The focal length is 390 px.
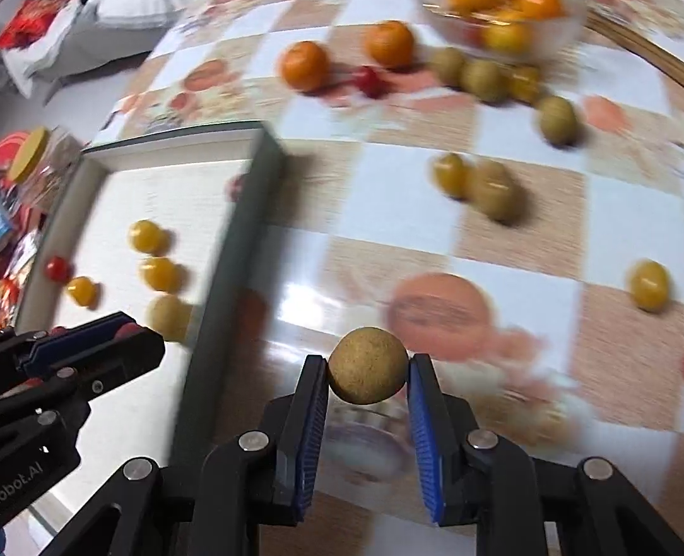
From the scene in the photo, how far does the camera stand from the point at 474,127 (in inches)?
8.16

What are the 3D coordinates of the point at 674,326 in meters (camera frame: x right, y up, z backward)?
(0.161, -0.025, -0.136)

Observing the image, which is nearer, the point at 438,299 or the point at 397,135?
the point at 438,299

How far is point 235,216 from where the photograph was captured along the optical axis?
0.198m

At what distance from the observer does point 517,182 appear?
0.188m

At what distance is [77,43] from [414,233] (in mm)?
2016

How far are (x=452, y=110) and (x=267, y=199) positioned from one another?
0.126 metres

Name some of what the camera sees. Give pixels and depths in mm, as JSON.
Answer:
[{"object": "tan longan", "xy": [367, 366], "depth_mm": 112}]

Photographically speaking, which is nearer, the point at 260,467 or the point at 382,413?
the point at 260,467

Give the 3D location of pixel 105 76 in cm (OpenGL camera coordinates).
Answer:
(-135.6, 111.5, -167.0)

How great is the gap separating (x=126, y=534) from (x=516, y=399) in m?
0.156

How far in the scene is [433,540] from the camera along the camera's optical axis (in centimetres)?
14.3

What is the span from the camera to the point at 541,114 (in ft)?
0.583

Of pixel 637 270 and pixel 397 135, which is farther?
pixel 397 135

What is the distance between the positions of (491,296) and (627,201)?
0.315 feet

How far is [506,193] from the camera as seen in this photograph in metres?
0.164

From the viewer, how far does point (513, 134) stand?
7.80 inches

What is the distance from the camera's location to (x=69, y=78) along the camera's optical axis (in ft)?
6.442
